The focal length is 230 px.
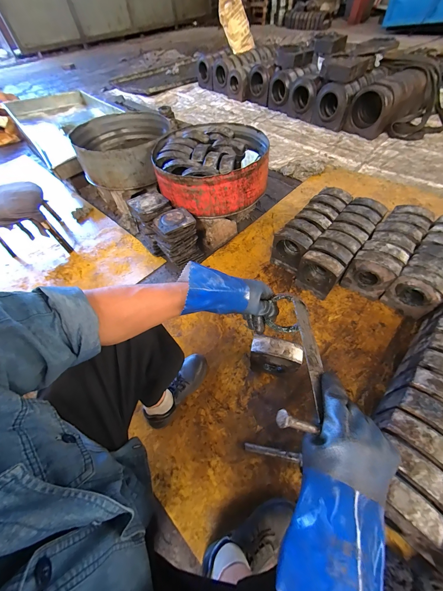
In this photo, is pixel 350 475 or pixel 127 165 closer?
pixel 350 475

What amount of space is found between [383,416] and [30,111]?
9.843 feet

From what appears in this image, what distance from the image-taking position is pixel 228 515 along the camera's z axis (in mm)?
643

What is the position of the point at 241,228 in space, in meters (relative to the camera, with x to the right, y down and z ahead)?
(0.120, -0.403, 1.363)

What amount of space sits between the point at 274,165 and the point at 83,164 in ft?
4.183

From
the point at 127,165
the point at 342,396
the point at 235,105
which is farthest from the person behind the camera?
the point at 235,105

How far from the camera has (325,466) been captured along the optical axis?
25.5 cm

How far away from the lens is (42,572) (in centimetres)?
19.1

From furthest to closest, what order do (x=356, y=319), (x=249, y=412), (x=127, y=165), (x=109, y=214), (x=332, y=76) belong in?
(x=332, y=76)
(x=109, y=214)
(x=127, y=165)
(x=356, y=319)
(x=249, y=412)

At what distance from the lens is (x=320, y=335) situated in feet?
3.002

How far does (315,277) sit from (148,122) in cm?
142.6

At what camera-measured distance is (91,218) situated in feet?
4.663

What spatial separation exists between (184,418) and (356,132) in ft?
7.993

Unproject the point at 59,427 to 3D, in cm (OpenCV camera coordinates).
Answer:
(-21.7, 17.8, 30.3)

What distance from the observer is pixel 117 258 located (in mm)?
1241

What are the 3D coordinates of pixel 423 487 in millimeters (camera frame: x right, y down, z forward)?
(449, 428, 503)

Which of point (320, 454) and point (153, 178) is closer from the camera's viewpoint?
point (320, 454)

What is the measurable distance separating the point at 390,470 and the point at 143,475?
0.410 m

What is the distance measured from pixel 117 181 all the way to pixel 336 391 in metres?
1.367

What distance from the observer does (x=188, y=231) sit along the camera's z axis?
1.019 metres

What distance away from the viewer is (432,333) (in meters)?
0.734

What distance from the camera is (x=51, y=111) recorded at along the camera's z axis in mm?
1880

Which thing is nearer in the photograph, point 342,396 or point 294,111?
point 342,396
